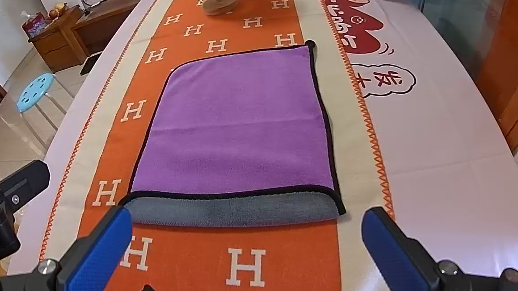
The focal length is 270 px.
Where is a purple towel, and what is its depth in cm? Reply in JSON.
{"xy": [237, 148], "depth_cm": 39.0}
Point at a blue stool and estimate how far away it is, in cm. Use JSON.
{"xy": [31, 96], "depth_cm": 121.9}
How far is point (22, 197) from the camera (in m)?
0.109
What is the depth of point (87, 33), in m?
2.136
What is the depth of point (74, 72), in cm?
217.9
